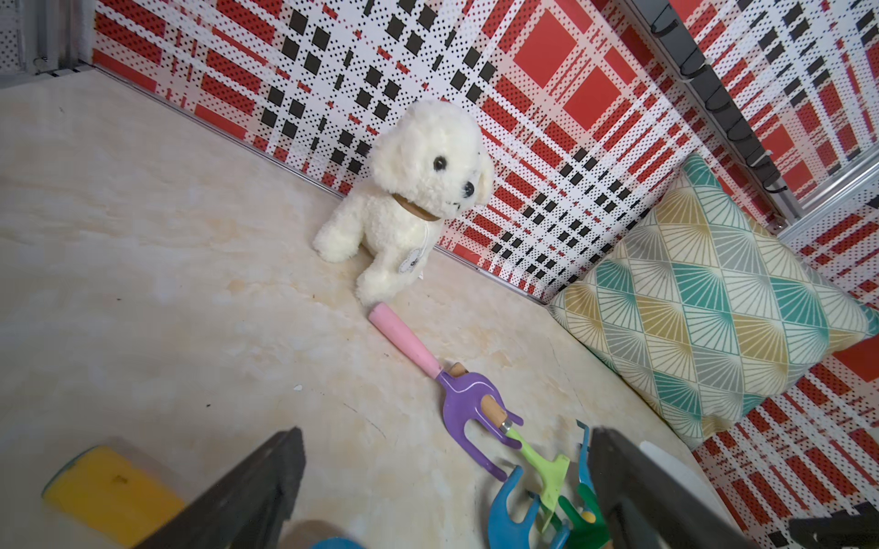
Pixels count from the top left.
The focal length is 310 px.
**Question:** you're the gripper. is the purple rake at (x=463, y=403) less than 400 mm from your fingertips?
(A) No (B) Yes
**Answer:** (B) Yes

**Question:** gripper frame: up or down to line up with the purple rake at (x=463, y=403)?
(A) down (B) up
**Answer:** (A) down

